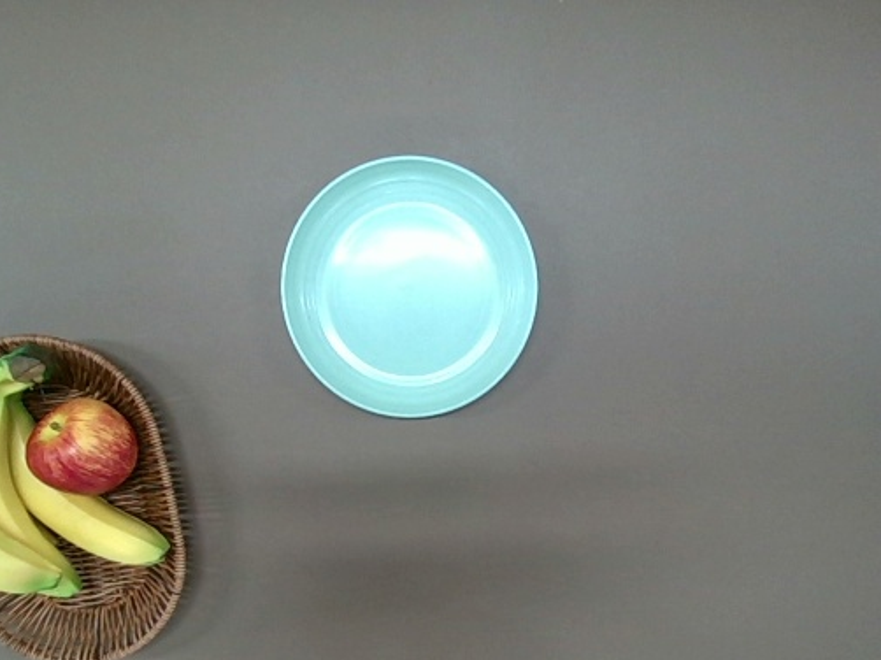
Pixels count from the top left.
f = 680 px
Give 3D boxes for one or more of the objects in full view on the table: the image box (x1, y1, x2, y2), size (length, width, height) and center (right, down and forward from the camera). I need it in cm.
1. turquoise plate: [281, 156, 537, 418]; [19.4, 19.3, 1.8]; [-2.4, -3.1, 54.6] cm

